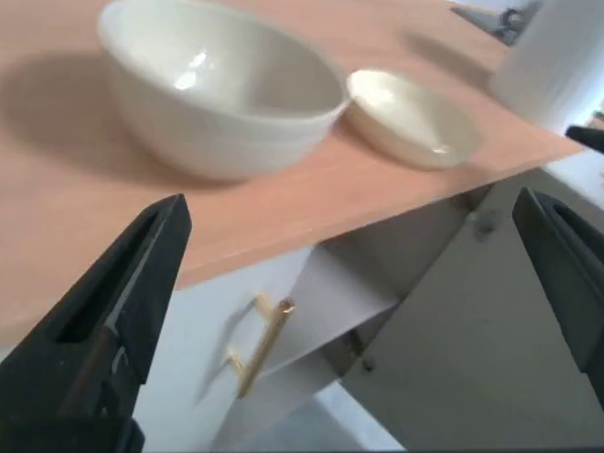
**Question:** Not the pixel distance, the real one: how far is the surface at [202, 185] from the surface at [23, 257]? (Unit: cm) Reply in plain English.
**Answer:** About 9.9 cm, straight-line.

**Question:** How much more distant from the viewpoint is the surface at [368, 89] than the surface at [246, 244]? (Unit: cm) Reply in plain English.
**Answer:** Something like 21.8 cm.

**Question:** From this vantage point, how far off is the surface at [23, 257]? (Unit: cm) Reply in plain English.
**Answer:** Roughly 17.8 cm from the viewpoint.

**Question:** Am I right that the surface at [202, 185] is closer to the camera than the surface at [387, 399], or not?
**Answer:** yes

